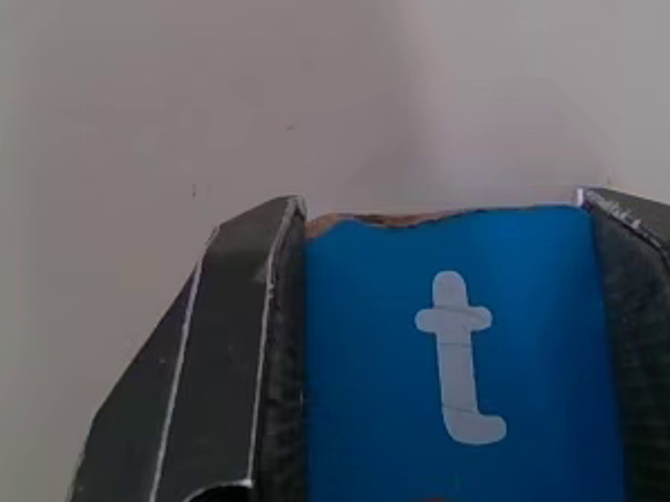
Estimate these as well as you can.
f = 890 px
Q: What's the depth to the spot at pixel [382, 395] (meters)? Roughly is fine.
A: 0.09 meters
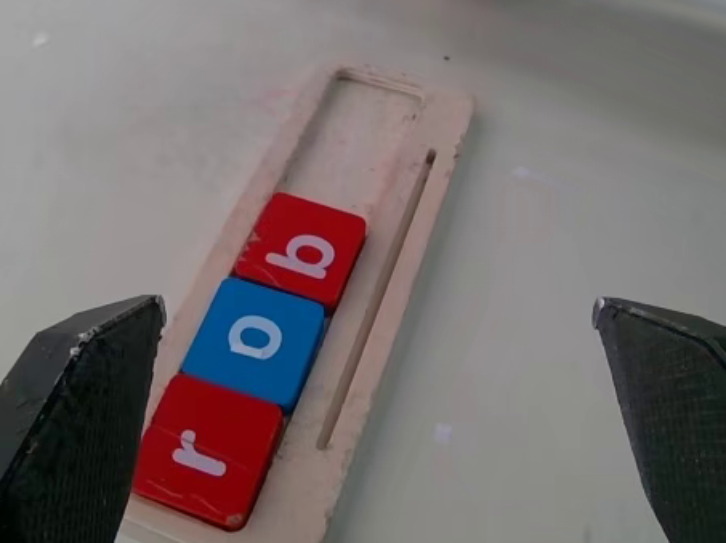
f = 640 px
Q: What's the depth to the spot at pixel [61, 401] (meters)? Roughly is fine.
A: 0.07 meters
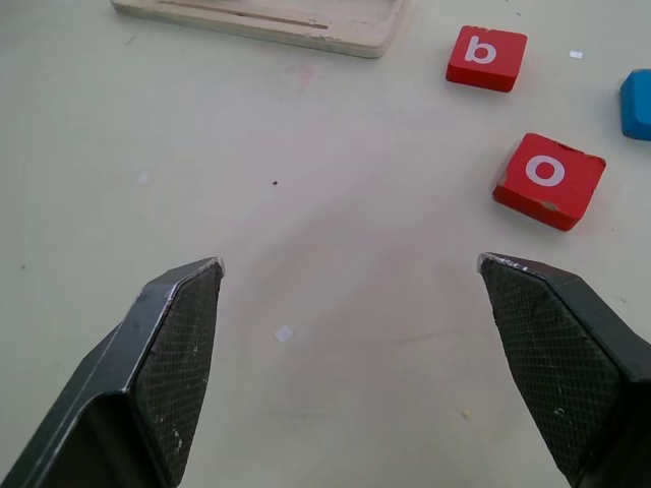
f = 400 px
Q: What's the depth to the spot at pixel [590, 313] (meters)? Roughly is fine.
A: 0.07 meters
